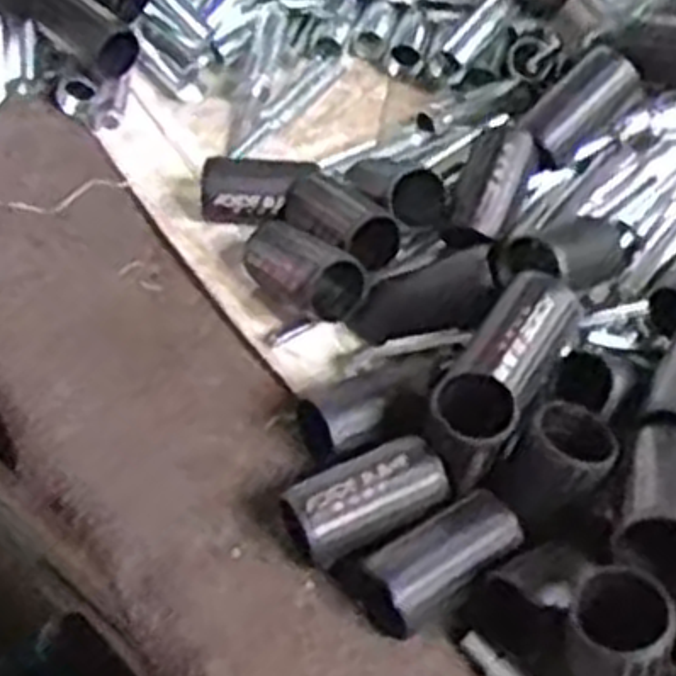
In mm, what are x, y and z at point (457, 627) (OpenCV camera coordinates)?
(45, 111, 465)

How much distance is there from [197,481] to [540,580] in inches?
6.07

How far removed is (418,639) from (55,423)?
195mm

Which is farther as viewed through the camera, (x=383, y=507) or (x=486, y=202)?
(x=486, y=202)

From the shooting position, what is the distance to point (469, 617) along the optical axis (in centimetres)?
45.7

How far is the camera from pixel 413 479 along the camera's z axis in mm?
480

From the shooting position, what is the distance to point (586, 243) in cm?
56.9

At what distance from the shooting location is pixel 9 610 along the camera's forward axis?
87.1 centimetres

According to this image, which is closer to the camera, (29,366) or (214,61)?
(29,366)

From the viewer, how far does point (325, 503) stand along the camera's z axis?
0.47 metres

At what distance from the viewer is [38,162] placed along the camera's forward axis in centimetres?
66.3

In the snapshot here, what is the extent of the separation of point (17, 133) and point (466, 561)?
1.263 feet

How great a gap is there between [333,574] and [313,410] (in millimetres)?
73

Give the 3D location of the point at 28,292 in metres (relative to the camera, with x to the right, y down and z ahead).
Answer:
(-0.159, -0.023, 0.600)

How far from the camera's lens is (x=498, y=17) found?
757 mm

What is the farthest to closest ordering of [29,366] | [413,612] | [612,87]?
[612,87] > [29,366] > [413,612]

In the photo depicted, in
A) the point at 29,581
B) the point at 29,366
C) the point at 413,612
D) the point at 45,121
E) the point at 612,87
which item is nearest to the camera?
the point at 413,612

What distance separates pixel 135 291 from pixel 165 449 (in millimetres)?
108

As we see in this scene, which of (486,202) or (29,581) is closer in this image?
(486,202)

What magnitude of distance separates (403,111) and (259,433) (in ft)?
0.96

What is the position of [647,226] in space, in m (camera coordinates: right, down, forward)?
(0.155, -0.056, 0.613)

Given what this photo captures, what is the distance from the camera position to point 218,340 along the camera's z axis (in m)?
0.58

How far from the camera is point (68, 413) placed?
1.787 ft
